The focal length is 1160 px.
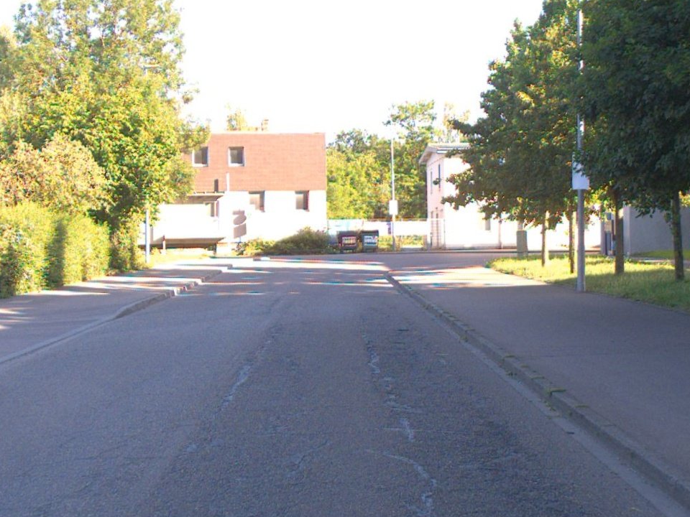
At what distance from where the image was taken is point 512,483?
7497mm

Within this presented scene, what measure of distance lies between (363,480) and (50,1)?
48.4 metres

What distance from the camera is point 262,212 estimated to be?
76.0 metres

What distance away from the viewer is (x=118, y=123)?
44.0 meters

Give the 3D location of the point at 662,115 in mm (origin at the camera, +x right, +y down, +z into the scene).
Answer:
(5024, -2155, 18308)

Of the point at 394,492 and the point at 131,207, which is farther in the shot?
the point at 131,207

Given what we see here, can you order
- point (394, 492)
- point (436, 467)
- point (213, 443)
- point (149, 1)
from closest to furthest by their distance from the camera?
point (394, 492) → point (436, 467) → point (213, 443) → point (149, 1)

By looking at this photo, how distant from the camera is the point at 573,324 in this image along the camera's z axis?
58.6 ft

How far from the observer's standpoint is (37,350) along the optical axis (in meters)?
17.5

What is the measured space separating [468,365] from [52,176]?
22142 millimetres

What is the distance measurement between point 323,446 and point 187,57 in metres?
48.7

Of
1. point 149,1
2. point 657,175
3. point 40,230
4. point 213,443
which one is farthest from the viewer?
point 149,1

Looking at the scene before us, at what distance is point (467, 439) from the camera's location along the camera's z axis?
29.5 ft

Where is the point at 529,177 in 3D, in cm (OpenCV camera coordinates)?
(465, -195, 2920)

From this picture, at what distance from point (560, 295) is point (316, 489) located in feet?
62.2

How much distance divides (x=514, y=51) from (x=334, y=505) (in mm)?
31520

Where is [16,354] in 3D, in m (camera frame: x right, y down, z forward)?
(-4.75, 1.31, 16.83)

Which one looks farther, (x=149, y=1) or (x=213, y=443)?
(x=149, y=1)

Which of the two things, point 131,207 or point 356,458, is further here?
point 131,207

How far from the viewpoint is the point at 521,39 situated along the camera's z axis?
38.2 metres

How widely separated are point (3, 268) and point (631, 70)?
1747 centimetres

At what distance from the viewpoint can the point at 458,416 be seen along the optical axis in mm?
10376

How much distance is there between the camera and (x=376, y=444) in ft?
28.8
